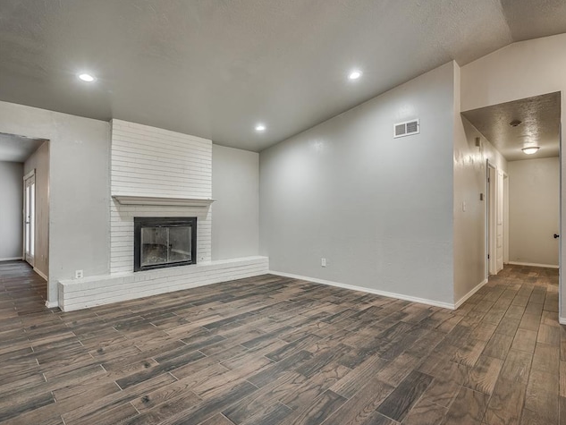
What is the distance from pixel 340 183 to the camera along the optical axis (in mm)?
4831

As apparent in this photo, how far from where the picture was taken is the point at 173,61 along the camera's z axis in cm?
303

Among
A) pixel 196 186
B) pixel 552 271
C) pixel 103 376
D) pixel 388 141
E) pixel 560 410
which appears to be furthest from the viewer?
pixel 552 271

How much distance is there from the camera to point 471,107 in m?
3.76

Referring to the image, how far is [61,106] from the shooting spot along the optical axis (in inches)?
147

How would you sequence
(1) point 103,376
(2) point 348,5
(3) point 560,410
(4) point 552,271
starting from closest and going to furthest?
(3) point 560,410, (1) point 103,376, (2) point 348,5, (4) point 552,271

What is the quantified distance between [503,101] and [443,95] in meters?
0.68

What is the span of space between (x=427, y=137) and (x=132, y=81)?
3.67 meters

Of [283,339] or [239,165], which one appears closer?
[283,339]

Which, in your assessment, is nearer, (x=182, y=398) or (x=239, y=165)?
(x=182, y=398)

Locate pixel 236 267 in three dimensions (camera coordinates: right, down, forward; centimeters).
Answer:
(-87, 104, 554)

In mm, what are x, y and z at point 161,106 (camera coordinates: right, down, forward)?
(-1637, -1433, 3969)

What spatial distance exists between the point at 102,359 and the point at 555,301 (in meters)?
5.54

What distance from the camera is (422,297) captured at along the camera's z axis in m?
3.91

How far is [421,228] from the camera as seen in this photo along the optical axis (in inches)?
154

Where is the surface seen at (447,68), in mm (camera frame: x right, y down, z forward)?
(2066, -1806, 3679)

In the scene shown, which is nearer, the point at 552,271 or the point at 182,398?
the point at 182,398

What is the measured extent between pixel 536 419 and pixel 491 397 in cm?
23

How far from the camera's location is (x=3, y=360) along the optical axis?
2435mm

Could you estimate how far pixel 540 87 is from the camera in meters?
3.29

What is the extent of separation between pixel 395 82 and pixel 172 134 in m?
3.52

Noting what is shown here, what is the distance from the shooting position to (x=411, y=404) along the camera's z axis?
181cm

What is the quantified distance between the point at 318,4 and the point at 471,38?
190 centimetres
